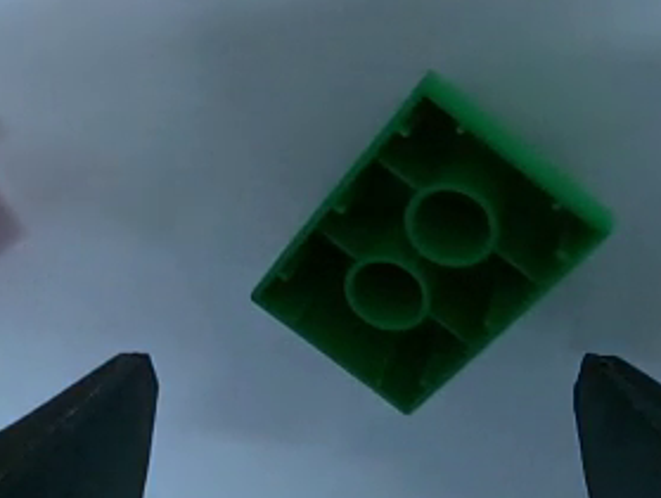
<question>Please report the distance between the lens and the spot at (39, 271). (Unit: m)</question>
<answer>about 0.188 m</answer>
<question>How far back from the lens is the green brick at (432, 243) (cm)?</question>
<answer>about 12.7 cm</answer>
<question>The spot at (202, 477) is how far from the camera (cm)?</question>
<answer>about 20.5 cm</answer>
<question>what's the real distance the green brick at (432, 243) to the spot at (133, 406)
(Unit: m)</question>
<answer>about 0.050 m</answer>
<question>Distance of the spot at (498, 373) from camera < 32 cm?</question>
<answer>yes</answer>
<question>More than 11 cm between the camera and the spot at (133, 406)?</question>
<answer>yes</answer>
